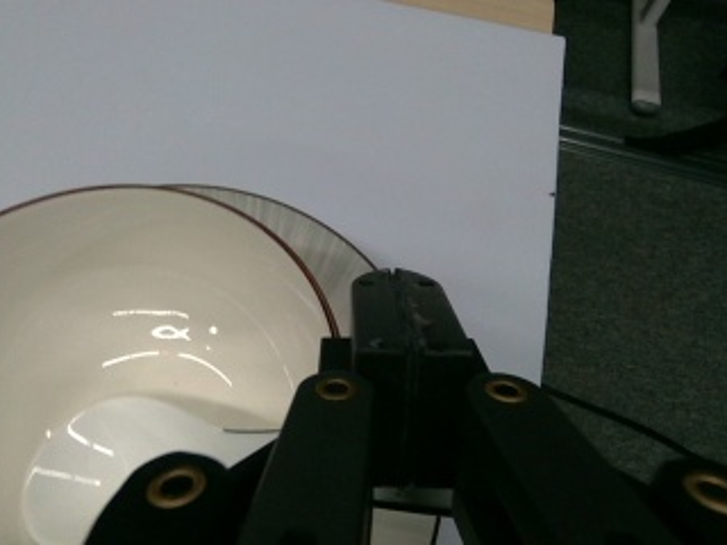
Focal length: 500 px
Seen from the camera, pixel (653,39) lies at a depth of 1.491 m.
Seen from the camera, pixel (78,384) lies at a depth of 0.151 m.
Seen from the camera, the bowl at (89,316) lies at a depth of 0.144 m.
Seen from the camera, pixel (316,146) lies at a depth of 0.244 m.
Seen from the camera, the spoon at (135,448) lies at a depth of 0.153 m.
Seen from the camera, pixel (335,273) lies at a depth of 0.180 m.
